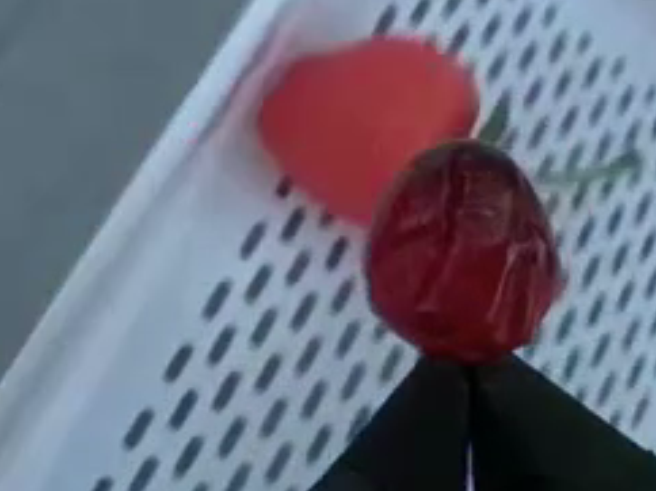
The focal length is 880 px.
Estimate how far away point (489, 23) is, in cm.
20.5
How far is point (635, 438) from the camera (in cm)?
20.6
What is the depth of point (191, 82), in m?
0.18
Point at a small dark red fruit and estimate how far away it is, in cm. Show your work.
Location: (459, 253)
Edges: (382, 199), (549, 310)
Span in the image = √((549 - 382)² + (310 - 199)²) = 201 px
True span ≈ 2.2 cm
Distance = focal length · true span / span in the image = 880 · 2.2 / 201 = 9.6 cm
